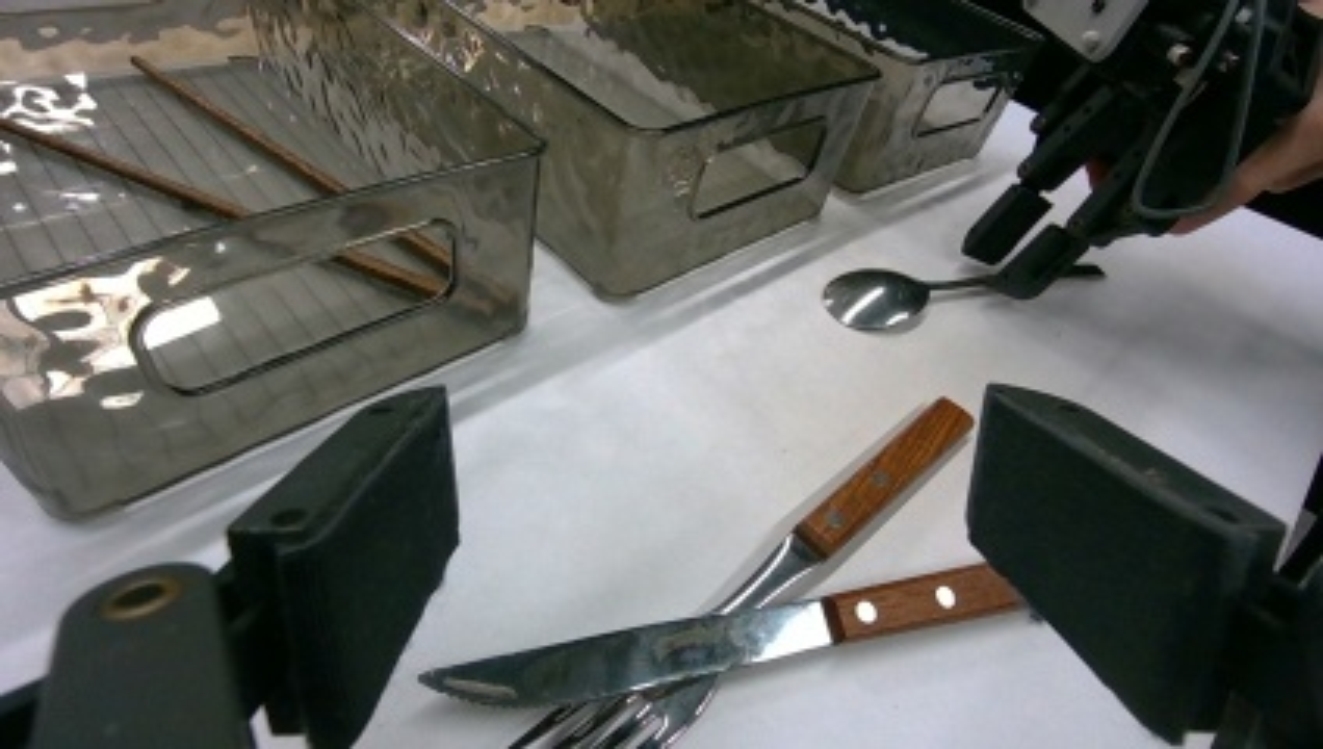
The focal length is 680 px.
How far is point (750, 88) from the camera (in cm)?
36.5
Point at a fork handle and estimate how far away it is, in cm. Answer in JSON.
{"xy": [878, 482], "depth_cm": 22.1}
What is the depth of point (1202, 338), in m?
0.345
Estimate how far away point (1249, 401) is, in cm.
31.3
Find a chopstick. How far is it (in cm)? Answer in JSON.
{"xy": [416, 279], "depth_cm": 25.4}
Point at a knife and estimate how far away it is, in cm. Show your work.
Position in the image: (650, 656)
Opposite edges: (716, 616), (726, 668)
Size in the image = √((726 - 716)² + (668 - 616)²) = 53 px
Physical size ≈ 1.3 cm
Distance = focal length · physical size / size in the image = 680 · 1.3 / 53 = 16.7 cm
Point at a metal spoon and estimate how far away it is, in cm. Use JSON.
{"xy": [875, 301], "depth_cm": 31.0}
